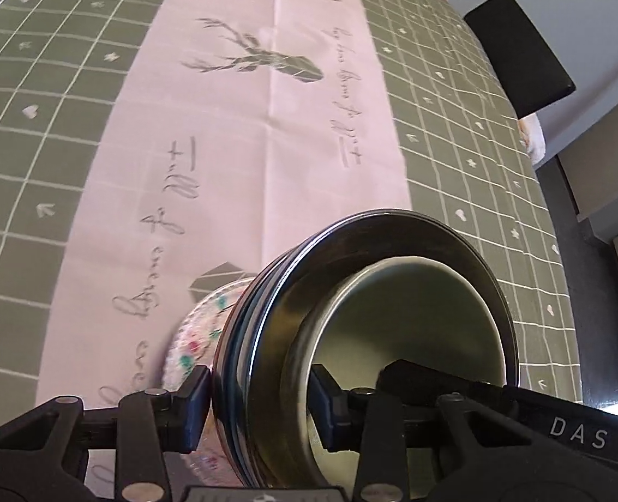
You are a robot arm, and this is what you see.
Question: Need the closer of the spot at pixel <29, 321> and the spot at pixel <117, 210> to the camera.
(a) the spot at pixel <29, 321> (b) the spot at pixel <117, 210>
Answer: (a) the spot at pixel <29, 321>

Question: In terms of depth, which comes first from the camera: the spot at pixel <418, 169> or the spot at pixel <495, 367>?
(a) the spot at pixel <495, 367> (b) the spot at pixel <418, 169>
Answer: (a) the spot at pixel <495, 367>

Question: When you look at this picture and think about how far things are from the camera, which would you say is nearer, the spot at pixel <552, 170> or the spot at pixel <211, 165>?
(a) the spot at pixel <211, 165> (b) the spot at pixel <552, 170>
Answer: (a) the spot at pixel <211, 165>

